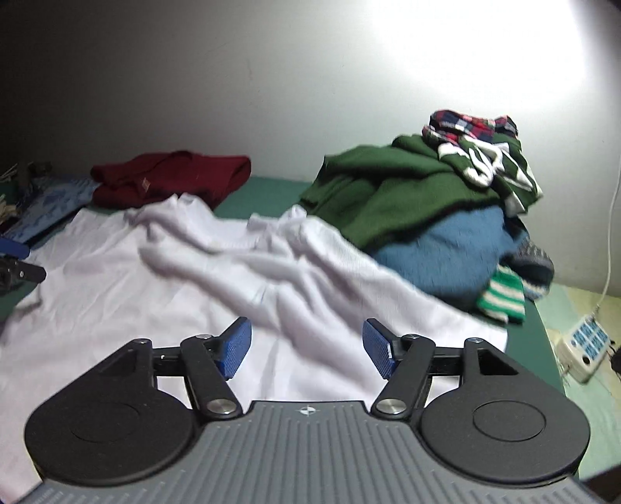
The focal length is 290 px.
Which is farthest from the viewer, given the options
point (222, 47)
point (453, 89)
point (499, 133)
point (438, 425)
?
point (222, 47)

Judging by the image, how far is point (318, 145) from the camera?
20.92 inches

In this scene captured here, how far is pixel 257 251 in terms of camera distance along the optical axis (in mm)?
311

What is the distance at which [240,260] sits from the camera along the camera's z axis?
0.974ft

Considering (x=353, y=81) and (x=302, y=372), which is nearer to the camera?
(x=302, y=372)

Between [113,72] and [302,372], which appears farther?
[113,72]

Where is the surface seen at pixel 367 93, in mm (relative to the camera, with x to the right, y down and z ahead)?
(103, -288, 457)

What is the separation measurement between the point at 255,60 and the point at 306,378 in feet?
1.79

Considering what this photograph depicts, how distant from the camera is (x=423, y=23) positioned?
0.36 metres

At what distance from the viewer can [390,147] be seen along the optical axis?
14.64 inches

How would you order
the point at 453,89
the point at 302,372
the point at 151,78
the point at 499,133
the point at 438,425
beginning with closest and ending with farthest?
the point at 438,425 < the point at 302,372 < the point at 499,133 < the point at 453,89 < the point at 151,78

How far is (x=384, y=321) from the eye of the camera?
233 mm

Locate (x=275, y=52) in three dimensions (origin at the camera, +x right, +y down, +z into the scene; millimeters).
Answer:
(-65, -381, 449)

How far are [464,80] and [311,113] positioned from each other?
296 millimetres

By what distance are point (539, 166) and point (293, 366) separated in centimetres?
58.0

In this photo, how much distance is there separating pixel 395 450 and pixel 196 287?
27.4cm

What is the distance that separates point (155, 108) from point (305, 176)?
41.1 cm

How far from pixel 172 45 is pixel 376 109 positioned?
0.47 meters

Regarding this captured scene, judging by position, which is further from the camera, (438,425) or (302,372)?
(302,372)

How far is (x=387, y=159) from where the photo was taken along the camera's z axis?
0.33 m

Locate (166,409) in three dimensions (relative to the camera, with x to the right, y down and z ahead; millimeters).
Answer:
(-32, 34, 51)

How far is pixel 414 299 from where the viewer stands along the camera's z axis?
0.763 ft

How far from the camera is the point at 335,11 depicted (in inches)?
15.00
